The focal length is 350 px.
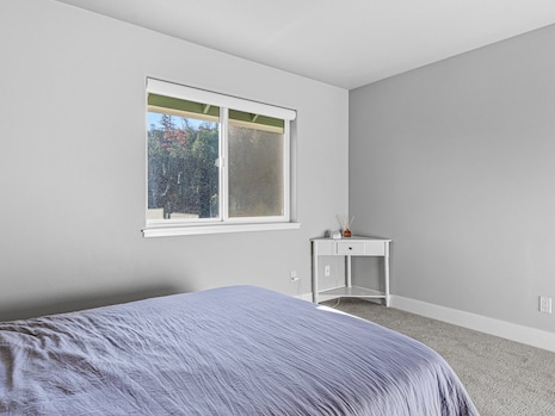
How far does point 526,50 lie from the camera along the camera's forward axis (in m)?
2.68

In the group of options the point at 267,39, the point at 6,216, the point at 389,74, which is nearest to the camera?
the point at 6,216

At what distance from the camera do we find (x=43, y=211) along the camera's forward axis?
93.5 inches

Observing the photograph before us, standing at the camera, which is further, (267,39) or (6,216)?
(267,39)

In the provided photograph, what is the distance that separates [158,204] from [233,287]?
45.2 inches

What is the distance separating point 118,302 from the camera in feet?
8.67

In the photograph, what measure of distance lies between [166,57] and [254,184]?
1.36 metres

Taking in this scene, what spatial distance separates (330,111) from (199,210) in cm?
190

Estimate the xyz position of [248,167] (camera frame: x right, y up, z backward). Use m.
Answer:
(-0.28, 0.40, -3.53)

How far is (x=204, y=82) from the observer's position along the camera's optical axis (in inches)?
121

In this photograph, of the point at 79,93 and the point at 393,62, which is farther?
the point at 393,62

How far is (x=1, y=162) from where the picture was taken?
2.25m

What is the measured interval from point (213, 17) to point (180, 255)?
184 cm

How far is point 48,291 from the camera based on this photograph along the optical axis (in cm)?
239

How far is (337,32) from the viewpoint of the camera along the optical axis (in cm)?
274

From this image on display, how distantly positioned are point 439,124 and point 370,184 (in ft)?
3.15

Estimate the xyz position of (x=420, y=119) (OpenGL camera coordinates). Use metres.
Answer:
(1.44, 0.88, -3.45)

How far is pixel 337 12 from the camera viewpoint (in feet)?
8.03

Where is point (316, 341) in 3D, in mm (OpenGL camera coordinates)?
(158, -523, -1366)

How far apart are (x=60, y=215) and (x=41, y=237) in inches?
7.0

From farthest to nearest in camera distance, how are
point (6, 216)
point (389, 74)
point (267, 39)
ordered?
1. point (389, 74)
2. point (267, 39)
3. point (6, 216)

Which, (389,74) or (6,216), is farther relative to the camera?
(389,74)

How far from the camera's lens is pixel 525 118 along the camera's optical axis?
270 centimetres
